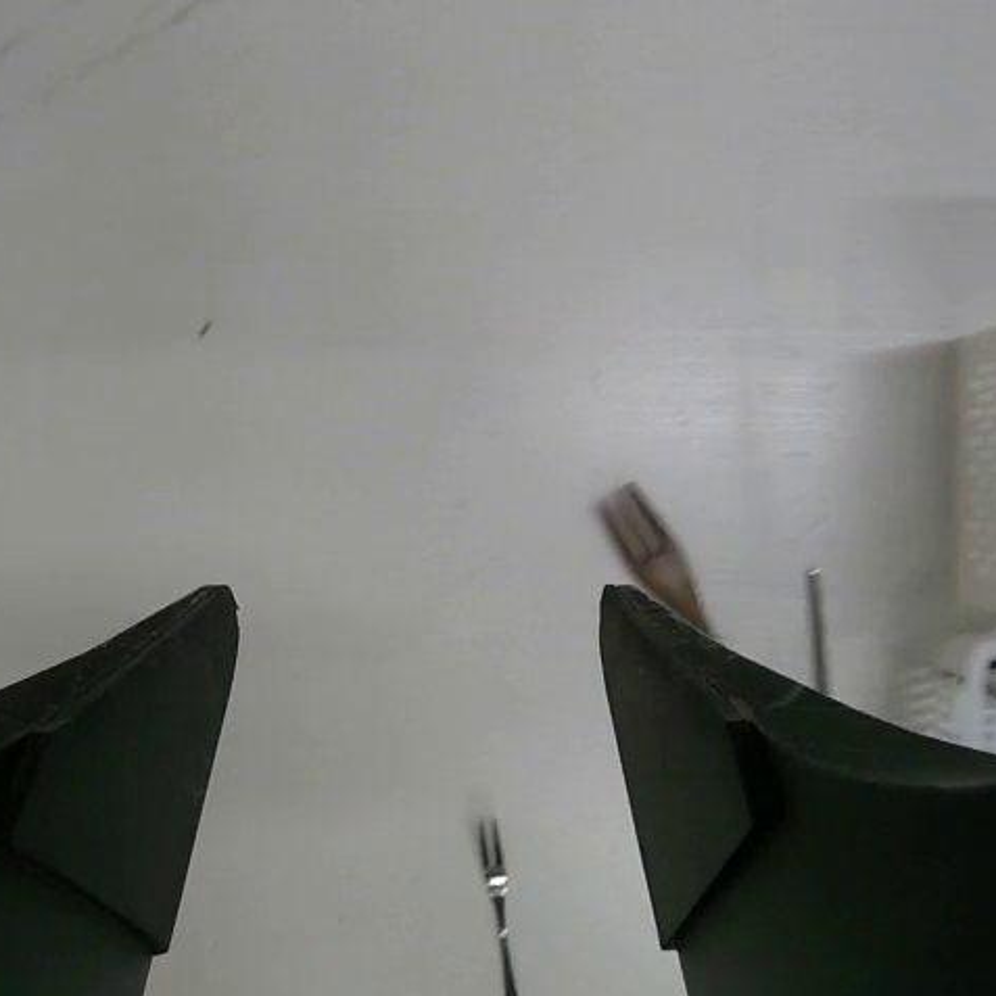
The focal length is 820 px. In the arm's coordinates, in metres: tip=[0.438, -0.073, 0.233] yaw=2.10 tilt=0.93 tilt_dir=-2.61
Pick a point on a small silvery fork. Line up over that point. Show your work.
Small silvery fork: at (487, 830)
Going straight down, the gripper lands at: (433, 570)
Offset right in the picture ≈ 0.025 m
Offset up in the picture ≈ -0.116 m
Picture right, in the arm's axes = (cos(yaw), sin(yaw)) = (cos(2.10), sin(2.10)) = (-0.505, 0.863)
Picture up, in the arm's axes = (-sin(yaw), cos(yaw)) = (-0.863, -0.505)
Move = offset right × picture right + offset up × picture up = 0.025 × (-0.505, 0.863) + (-0.116) × (-0.863, -0.505) = (0.087, 0.080) m
Target = tip + move = (0.438, -0.073) + (0.087, 0.080) = (0.525, 0.007) m
Distance to move = √(0.087² + 0.080²) = 0.118 m
Lined up before moving (within 0.02 m)? 0.118 ≥ 0.02, so no
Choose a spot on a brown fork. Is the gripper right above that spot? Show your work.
Brown fork: at (654, 554)
Going straight down, the gripper lands at: (433, 570)
Offset right in the picture ≈ 0.099 m
Offset up in the picture ≈ 0.006 m
Picture right, in the arm's axes = (cos(yaw), sin(yaw)) = (cos(2.10), sin(2.10)) = (-0.505, 0.863)
Picture up, in the arm's axes = (-sin(yaw), cos(yaw)) = (-0.863, -0.505)
Move = offset right × picture right + offset up × picture up = 0.099 × (-0.505, 0.863) + 0.006 × (-0.863, -0.505) = (-0.055, 0.082) m
Target = tip + move = (0.438, -0.073) + (-0.055, 0.082) = (0.383, 0.009) m
Distance to move = √((-0.055)² + 0.082²) = 0.099 m
Lined up (within 0.02 m)? 0.099 ≥ 0.02, so no
